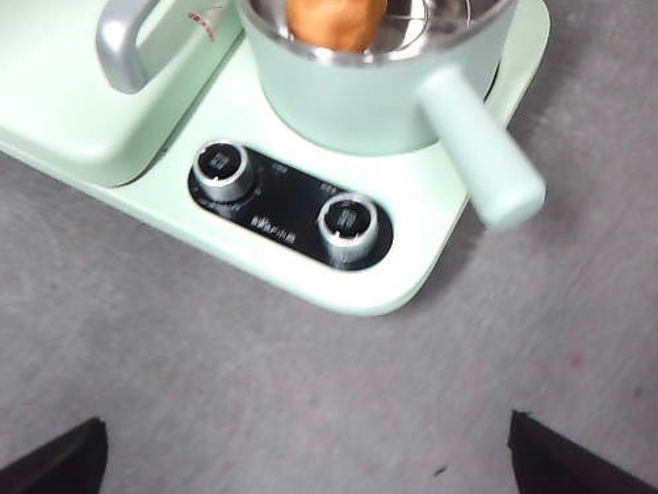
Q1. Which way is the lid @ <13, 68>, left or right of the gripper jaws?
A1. Left

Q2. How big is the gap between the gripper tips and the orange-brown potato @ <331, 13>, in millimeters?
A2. 255 millimeters

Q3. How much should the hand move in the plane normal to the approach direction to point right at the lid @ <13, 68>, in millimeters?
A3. 184 millimeters left and 69 millimeters up

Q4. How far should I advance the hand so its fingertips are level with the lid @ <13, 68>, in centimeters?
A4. 29.6 centimeters

